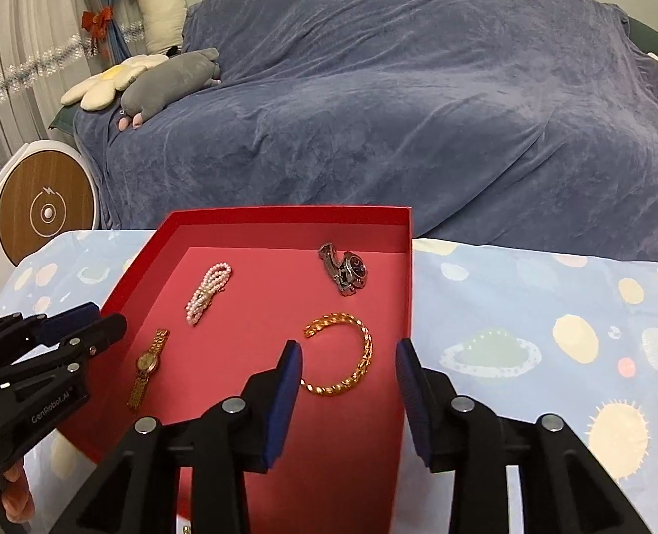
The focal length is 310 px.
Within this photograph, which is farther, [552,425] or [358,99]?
[358,99]

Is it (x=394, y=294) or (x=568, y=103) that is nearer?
(x=394, y=294)

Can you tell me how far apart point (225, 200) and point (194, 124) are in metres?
0.248

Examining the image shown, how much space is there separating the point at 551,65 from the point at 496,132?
1.699 ft

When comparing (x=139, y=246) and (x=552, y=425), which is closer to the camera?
(x=552, y=425)

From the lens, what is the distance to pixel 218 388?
200 mm

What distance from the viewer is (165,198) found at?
899 millimetres

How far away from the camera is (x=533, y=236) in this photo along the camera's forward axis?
2.013 ft

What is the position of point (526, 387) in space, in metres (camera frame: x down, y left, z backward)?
(0.081, -0.130, -0.163)

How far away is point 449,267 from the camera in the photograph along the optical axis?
24.4 cm

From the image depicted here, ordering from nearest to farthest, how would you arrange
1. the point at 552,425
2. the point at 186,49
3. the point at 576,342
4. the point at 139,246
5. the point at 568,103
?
the point at 552,425 < the point at 576,342 < the point at 139,246 < the point at 568,103 < the point at 186,49

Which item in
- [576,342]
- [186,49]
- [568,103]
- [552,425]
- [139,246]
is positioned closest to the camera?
[552,425]

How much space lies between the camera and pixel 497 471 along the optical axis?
49 mm

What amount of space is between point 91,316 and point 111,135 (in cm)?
110.7

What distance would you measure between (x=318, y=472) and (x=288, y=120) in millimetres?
712

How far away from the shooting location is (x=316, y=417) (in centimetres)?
17.8

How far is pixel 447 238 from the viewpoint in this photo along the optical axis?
0.689m

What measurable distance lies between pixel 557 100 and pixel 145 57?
5.251 ft

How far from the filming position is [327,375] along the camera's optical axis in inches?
7.80

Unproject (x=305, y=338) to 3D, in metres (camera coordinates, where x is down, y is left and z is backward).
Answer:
(0.052, 0.018, -0.221)

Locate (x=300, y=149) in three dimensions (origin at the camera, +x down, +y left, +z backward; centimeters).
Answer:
(-28.2, 7.1, -70.1)

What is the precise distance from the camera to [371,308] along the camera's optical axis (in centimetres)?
23.2

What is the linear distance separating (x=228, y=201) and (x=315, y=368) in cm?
75.0
